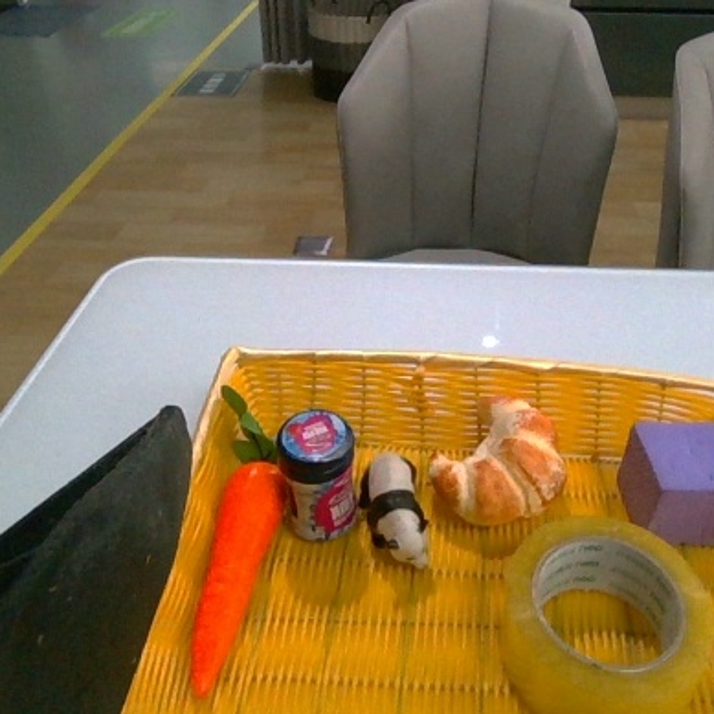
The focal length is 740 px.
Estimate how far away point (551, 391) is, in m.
0.54
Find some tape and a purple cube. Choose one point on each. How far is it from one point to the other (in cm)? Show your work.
Tape: pixel (591, 553), depth ≈ 43.2 cm
Purple cube: pixel (687, 489), depth ≈ 44.8 cm
Offset in the image plane ≈ 7.1 cm
Depth offset = 44.8 − 43.2 = 1.6 cm
Straight-line distance = √(offset in the image plane² + depth offset²) = √(7.1² + 1.6²) = 7.3 cm
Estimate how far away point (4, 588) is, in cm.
6.6
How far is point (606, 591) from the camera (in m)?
0.45
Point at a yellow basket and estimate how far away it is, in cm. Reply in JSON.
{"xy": [347, 630], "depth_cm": 42.9}
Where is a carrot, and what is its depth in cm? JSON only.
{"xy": [250, 511], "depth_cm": 45.1}
